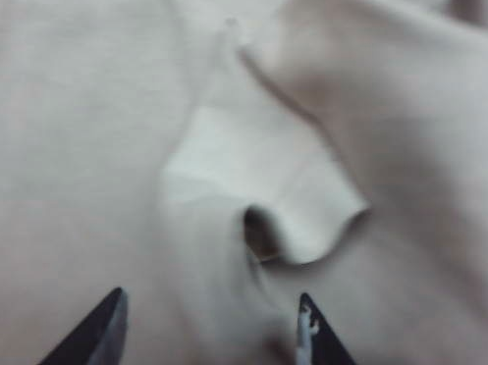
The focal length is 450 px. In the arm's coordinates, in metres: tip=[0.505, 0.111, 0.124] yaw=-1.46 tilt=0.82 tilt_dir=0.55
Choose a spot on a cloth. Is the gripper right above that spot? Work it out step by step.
Cloth: at (166, 151)
Where the gripper would land: (313, 263)
Gap right in the picture ≈ -0.063 m
Gap up in the picture ≈ 0.042 m
Picture right, in the arm's axes = (cos(yaw), sin(yaw)) = (cos(-1.46), sin(-1.46)) = (0.111, -0.994)
Picture up, in the arm's axes = (-sin(yaw), cos(yaw)) = (0.994, 0.111)
Move = gap right × picture right + gap up × picture up = -0.063 × (0.111, -0.994) + 0.042 × (0.994, 0.111) = (0.035, 0.067) m
Goal = tip + move = (0.505, 0.111) + (0.035, 0.067) = (0.540, 0.178) m
Distance to move = √(0.035² + 0.067²) = 0.076 m
Lined up (within 0.02 m)? 0.076 ≥ 0.02, so no
